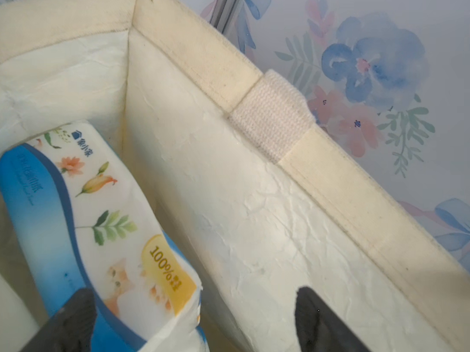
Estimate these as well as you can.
Prompt: Verify: TCP axis passes within 1 inch of the blue-and-white tissue pack at (x=101, y=220). Answer yes or no.
Response: no

